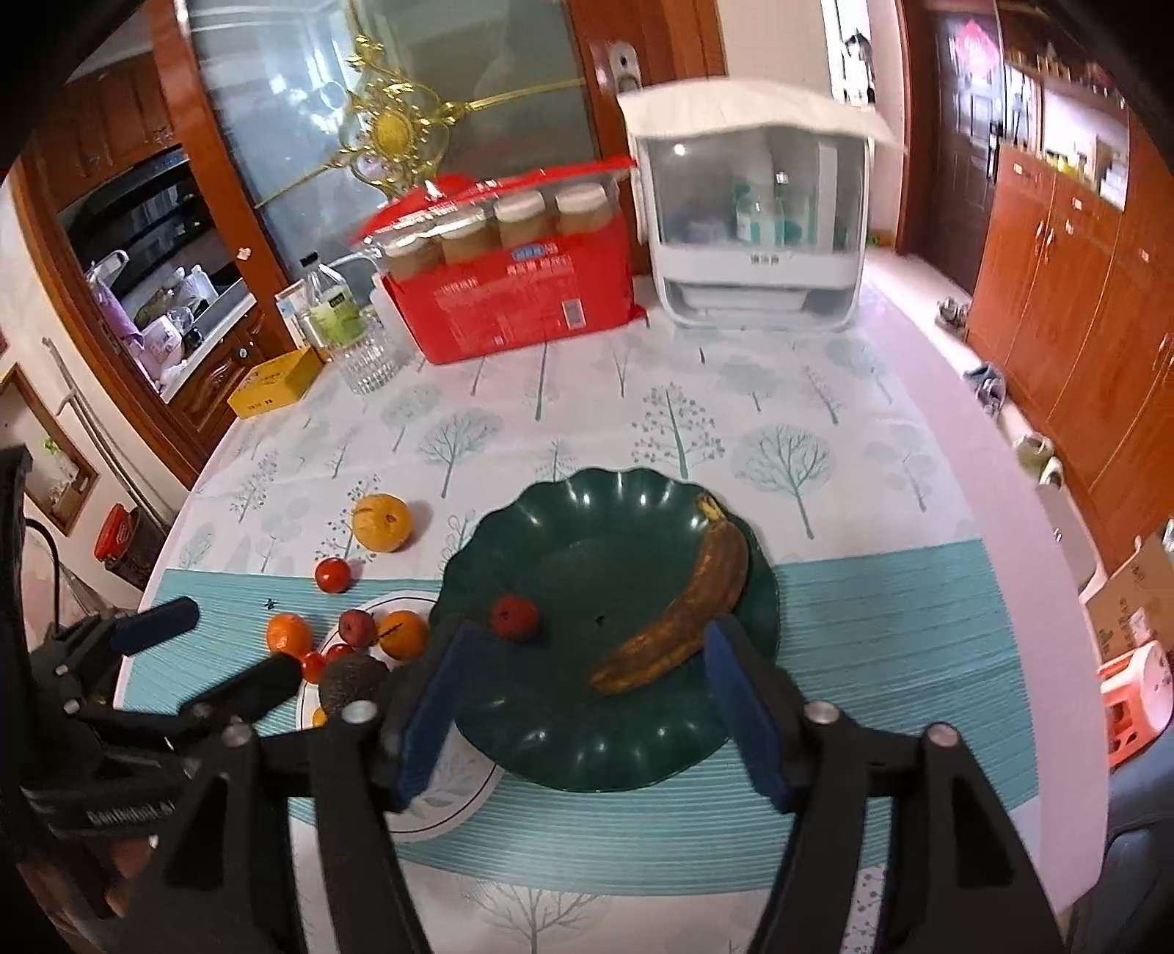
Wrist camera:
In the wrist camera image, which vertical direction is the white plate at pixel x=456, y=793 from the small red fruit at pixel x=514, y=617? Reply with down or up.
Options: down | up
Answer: down
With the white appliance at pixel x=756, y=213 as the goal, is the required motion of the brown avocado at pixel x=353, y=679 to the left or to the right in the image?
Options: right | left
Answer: right
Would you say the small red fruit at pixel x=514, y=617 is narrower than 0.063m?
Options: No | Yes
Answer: Yes
